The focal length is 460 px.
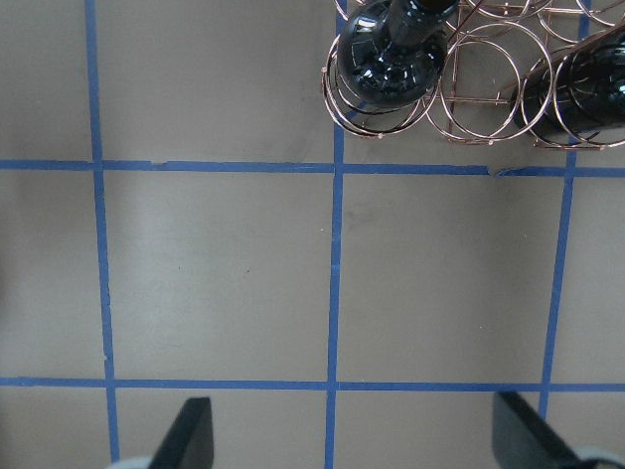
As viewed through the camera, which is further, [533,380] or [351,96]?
[533,380]

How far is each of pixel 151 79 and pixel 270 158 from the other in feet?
0.46

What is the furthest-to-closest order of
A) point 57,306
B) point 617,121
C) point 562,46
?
point 57,306, point 562,46, point 617,121

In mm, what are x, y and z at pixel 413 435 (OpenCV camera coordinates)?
(115, 228, 519)

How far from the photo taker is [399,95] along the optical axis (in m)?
0.30

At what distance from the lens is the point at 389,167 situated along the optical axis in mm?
465

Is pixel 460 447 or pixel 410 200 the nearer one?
pixel 410 200

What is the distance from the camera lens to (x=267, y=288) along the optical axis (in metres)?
0.49

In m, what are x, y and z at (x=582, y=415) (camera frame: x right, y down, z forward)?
(0.305, 0.205, 0.512)

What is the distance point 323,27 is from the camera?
442 millimetres

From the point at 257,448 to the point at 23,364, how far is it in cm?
27.6

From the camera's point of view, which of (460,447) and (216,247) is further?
(460,447)

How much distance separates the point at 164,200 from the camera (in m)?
0.47

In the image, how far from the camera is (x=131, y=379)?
511mm

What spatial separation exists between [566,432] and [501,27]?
1.463 feet

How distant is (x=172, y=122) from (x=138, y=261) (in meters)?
0.15

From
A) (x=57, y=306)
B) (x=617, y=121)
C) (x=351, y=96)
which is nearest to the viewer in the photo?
(x=617, y=121)

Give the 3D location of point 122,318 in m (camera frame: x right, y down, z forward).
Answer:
(-0.204, 0.090, 0.498)

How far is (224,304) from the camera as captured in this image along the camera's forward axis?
494 millimetres

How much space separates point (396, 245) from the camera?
1.574 feet

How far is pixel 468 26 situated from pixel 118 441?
0.58 m

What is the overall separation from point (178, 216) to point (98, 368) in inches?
7.66

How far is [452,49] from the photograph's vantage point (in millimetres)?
423
